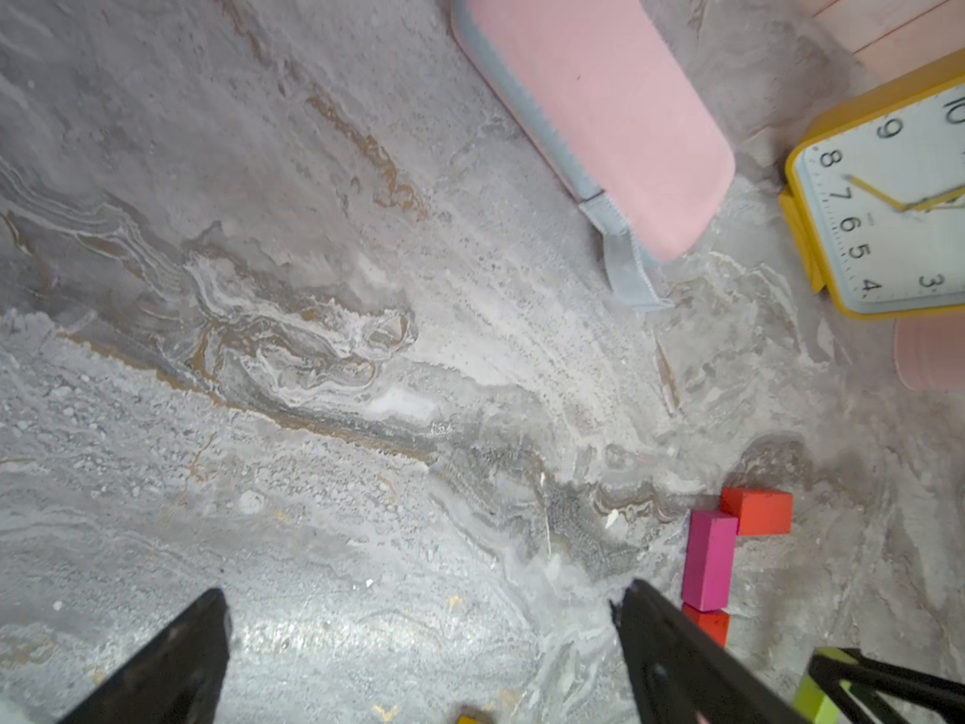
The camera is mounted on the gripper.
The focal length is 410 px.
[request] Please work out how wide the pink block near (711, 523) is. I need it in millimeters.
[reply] It's about 31 millimeters across.
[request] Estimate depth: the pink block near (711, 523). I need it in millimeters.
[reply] Roughly 273 millimeters from the viewpoint.
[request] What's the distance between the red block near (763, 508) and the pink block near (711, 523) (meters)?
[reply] They're about 0.054 meters apart.
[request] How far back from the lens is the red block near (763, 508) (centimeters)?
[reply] It's about 29.1 centimeters away.
